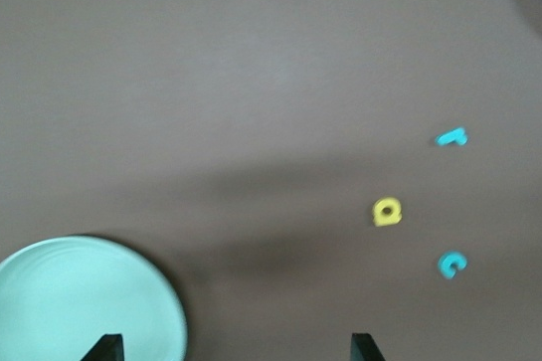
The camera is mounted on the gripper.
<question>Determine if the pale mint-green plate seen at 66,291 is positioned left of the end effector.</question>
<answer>yes</answer>
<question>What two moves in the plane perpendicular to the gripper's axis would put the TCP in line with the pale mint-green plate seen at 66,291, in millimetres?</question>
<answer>left by 186 millimetres, down by 52 millimetres</answer>
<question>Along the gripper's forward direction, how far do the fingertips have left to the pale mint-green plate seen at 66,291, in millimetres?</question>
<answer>214 millimetres</answer>
